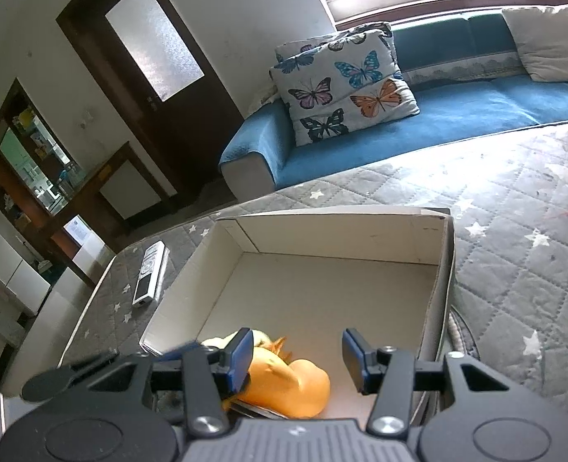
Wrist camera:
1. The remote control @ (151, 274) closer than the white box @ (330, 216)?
no
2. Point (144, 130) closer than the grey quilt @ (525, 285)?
no
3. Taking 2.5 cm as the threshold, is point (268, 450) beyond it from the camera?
yes
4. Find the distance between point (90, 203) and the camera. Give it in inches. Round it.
approximately 100 in
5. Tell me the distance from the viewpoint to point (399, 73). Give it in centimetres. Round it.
approximately 129 cm
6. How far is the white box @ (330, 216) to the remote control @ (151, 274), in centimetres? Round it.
approximately 37 cm
